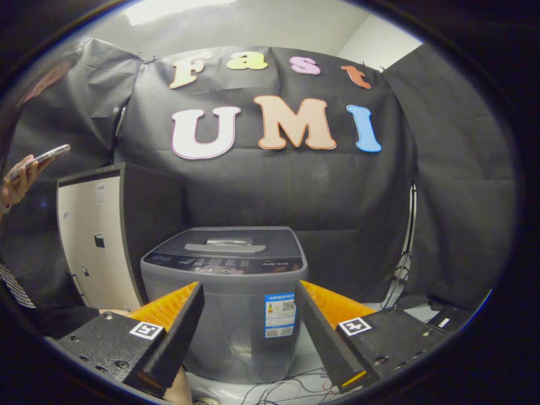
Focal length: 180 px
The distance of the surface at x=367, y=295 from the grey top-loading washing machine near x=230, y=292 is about 89.7 centimeters.
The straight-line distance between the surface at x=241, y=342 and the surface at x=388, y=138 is 117.8 centimeters.
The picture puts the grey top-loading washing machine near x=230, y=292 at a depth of 28.0 centimeters.
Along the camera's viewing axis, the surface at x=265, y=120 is 72.9 centimeters out.
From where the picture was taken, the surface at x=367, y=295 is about 79.1 centimeters away.
